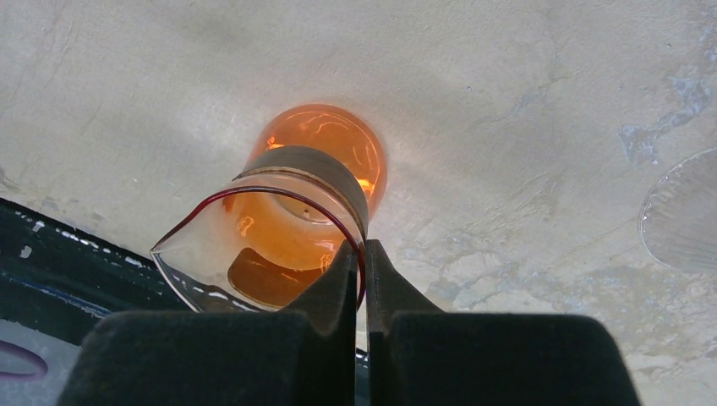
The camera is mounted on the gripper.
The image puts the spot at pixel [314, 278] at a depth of 16.8 cm.
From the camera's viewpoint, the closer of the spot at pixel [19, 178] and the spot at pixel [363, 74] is the spot at pixel [363, 74].
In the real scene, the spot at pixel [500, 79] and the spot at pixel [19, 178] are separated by 34.8 cm, point to point.
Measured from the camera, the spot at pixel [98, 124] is 25.0 cm away.
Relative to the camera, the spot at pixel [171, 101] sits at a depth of 24.1 cm.
